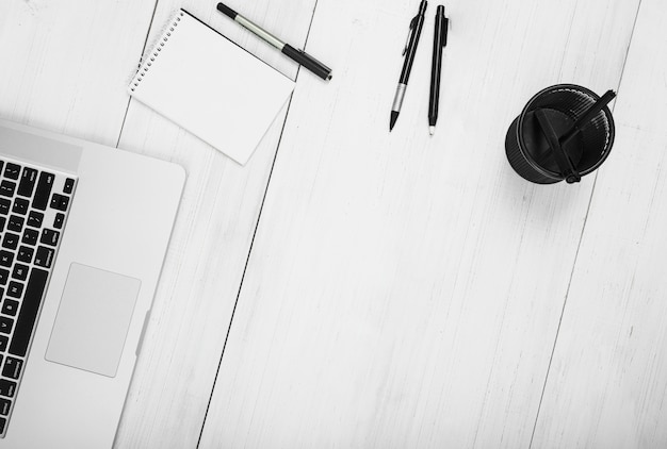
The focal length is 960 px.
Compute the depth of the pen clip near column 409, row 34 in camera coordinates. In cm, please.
101.3 cm
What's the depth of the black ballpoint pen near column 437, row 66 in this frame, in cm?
100.5 cm
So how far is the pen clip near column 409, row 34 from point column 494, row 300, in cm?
29.4 cm
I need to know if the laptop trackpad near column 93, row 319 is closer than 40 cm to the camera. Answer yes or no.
no
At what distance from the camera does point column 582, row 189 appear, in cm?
101.2 cm
